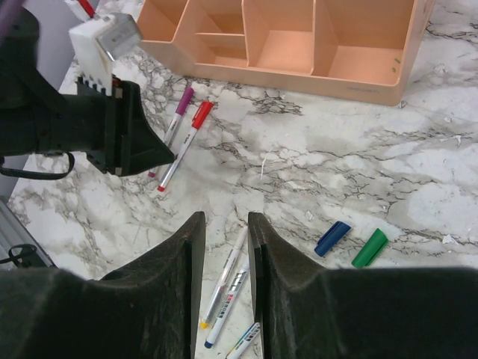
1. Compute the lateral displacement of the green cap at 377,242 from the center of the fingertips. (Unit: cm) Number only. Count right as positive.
13.2
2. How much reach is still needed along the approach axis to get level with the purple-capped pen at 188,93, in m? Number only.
0.285
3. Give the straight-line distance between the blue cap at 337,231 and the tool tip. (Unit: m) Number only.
0.171
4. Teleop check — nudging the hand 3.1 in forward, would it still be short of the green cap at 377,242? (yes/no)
no
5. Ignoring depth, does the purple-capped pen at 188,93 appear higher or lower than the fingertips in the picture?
higher
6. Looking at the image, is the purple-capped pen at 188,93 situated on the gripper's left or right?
left
